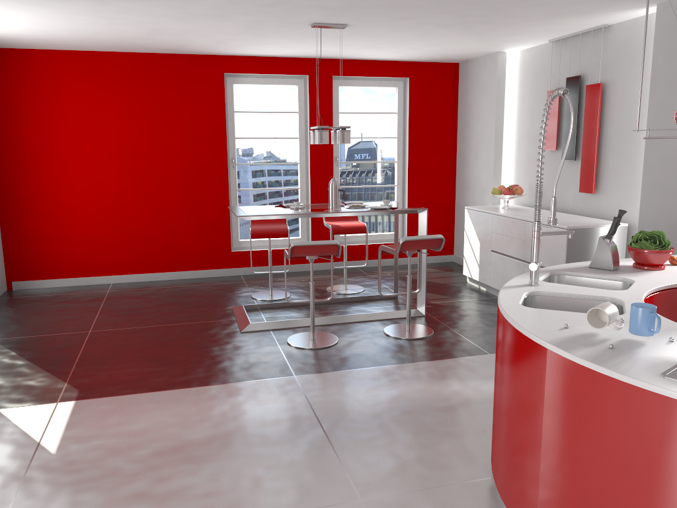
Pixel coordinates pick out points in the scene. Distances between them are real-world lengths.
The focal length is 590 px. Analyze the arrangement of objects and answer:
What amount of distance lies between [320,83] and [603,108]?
3251mm

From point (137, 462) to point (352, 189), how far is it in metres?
5.14

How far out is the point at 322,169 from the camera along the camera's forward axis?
24.0 ft

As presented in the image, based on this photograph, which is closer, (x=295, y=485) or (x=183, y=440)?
(x=295, y=485)

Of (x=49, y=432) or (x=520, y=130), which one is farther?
(x=520, y=130)

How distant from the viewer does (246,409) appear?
353 cm

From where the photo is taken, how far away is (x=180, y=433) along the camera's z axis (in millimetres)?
3237

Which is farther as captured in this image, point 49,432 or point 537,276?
point 49,432

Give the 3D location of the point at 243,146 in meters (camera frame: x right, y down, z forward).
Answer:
(-1.15, -1.30, 7.12)

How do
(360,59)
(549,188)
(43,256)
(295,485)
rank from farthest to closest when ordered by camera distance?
1. (360,59)
2. (43,256)
3. (549,188)
4. (295,485)

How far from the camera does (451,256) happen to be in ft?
26.1

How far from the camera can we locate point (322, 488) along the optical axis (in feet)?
8.87

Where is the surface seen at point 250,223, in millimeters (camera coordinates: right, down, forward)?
(-929, -319, 6220)

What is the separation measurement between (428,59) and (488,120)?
1.10 m

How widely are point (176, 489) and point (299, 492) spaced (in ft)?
1.88

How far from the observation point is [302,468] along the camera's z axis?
9.43 feet

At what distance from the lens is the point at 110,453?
3032mm

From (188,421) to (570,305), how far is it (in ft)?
7.14

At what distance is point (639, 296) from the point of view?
8.61 feet

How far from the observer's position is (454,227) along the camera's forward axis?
792cm

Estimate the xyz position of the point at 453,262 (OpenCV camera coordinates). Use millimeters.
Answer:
(1546, 120, 7904)

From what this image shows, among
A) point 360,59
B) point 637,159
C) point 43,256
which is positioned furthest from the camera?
point 360,59

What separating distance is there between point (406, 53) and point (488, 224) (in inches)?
87.6
